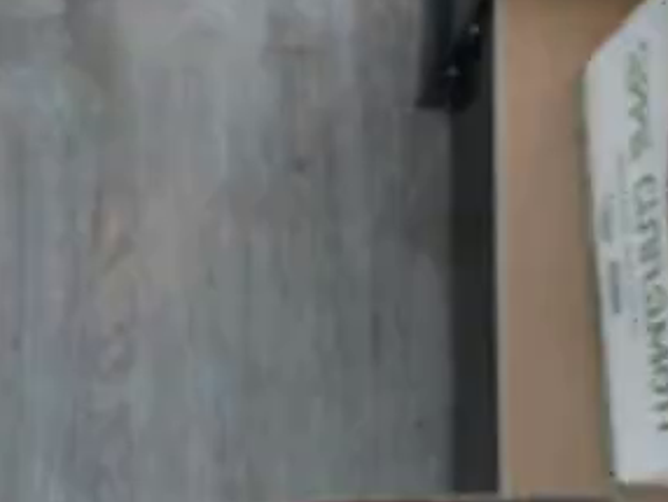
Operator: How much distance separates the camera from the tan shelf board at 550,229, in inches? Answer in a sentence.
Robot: The depth is 17 inches.
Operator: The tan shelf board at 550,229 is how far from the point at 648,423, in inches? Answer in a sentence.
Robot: I get 3 inches.
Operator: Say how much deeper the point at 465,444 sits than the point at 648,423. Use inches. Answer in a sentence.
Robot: The point at 465,444 sits 3 inches further back.
